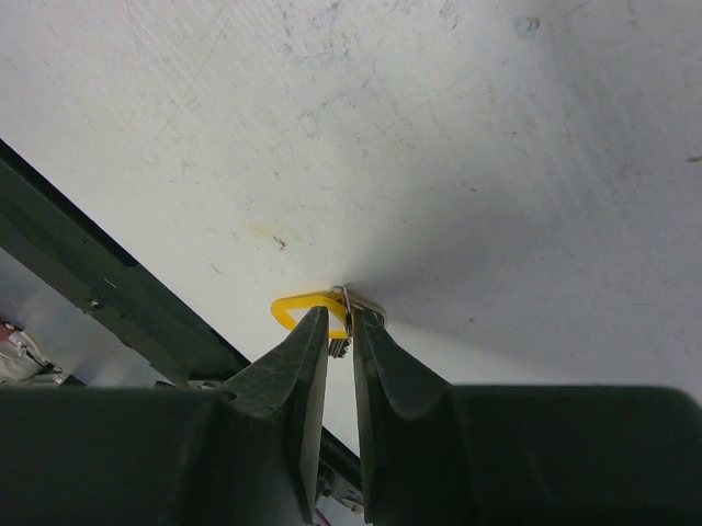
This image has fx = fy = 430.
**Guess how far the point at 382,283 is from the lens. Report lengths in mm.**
141

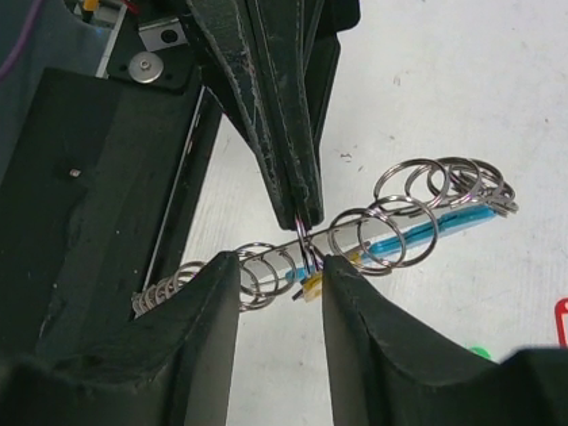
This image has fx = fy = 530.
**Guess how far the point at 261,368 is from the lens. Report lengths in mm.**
396

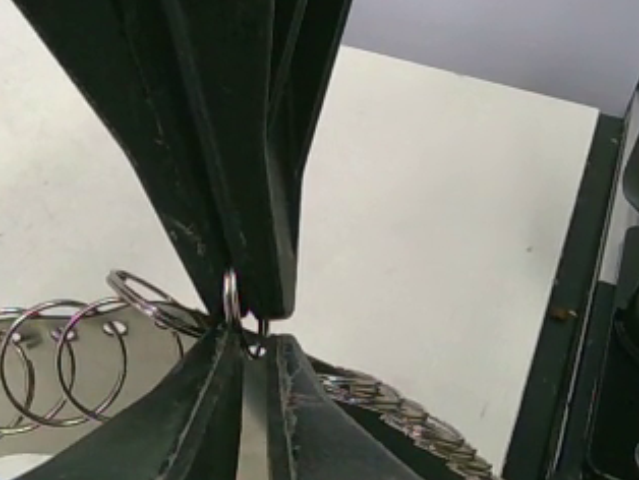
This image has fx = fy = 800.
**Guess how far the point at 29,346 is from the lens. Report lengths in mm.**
142

